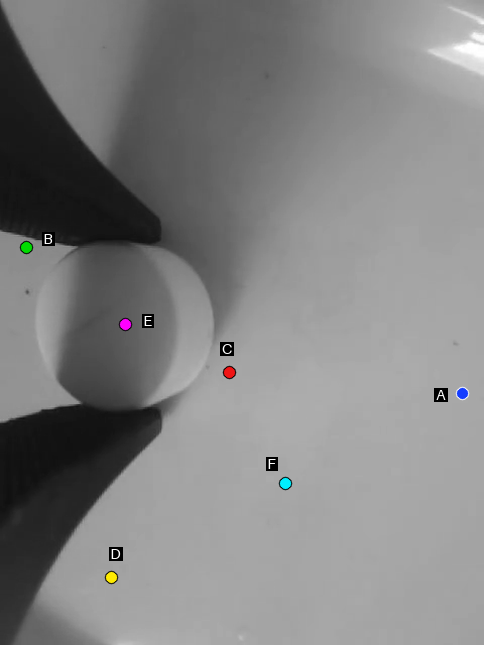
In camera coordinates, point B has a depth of 8.4 cm.
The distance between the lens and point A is 11.3 cm.
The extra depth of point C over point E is 2.3 cm.
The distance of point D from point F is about 5.2 cm.
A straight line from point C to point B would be 5.6 cm long.
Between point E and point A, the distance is 7.6 cm.
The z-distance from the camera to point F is 12.0 cm.
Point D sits 12.7 cm from the camera.
